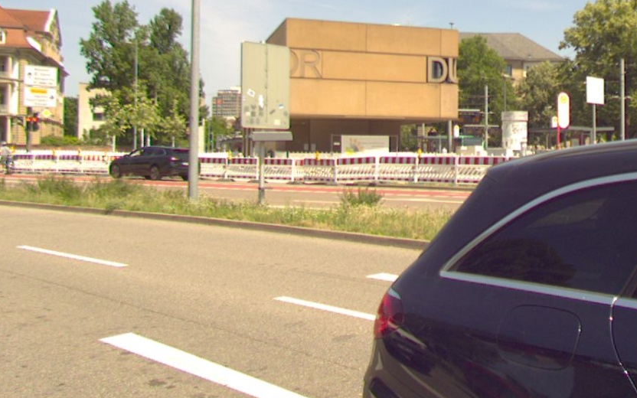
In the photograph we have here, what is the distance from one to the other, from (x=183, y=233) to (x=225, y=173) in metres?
22.7

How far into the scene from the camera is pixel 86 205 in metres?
17.9

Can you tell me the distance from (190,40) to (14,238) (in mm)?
5448

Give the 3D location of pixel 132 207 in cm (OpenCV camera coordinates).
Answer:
(-364, 11, 1635)

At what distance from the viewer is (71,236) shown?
13.3m

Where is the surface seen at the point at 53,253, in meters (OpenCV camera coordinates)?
(-3.48, 0.67, 11.23)

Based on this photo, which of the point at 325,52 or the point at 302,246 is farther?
the point at 325,52

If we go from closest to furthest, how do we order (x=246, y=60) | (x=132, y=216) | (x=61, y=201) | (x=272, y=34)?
(x=246, y=60) < (x=132, y=216) < (x=61, y=201) < (x=272, y=34)

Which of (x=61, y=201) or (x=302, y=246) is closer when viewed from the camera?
(x=302, y=246)

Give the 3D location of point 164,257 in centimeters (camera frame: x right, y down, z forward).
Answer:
(-194, 70, 1052)

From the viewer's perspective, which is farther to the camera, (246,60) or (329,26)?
(329,26)

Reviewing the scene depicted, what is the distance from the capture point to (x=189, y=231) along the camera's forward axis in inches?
537

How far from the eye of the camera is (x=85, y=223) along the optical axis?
15779 mm

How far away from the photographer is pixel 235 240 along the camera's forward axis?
39.7 feet

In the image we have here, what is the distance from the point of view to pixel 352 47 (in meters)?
38.5

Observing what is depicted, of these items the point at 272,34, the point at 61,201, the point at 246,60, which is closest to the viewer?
the point at 246,60

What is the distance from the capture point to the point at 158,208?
16.3m

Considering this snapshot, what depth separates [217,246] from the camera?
11.3m

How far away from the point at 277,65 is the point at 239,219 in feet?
11.1

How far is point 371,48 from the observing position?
38784mm

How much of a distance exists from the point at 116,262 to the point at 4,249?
265cm

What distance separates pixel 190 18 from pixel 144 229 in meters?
4.89

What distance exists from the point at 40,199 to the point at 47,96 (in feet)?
103
